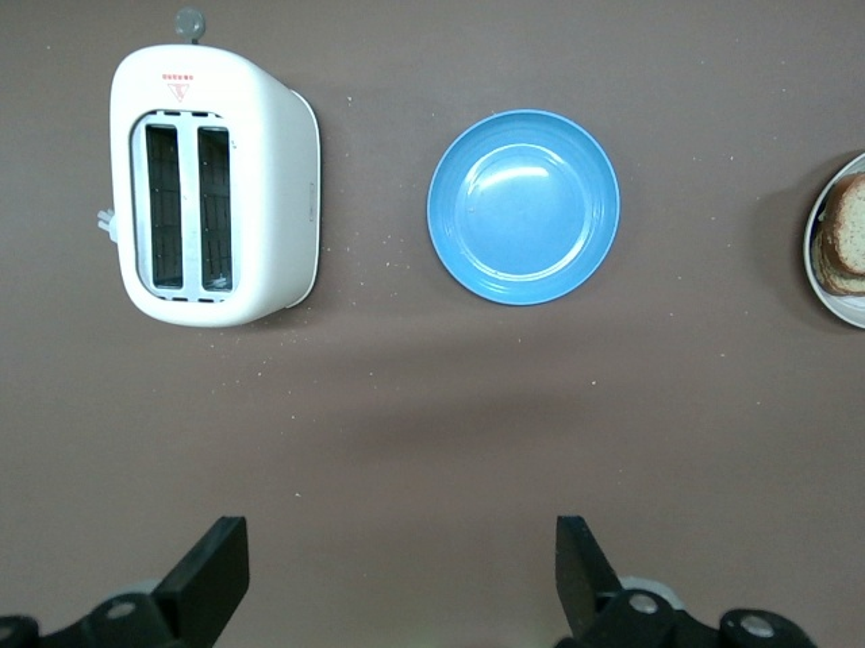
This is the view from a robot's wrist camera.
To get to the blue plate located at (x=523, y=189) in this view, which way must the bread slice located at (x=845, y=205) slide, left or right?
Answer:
left
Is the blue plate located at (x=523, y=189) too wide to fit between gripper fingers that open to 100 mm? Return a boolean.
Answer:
true
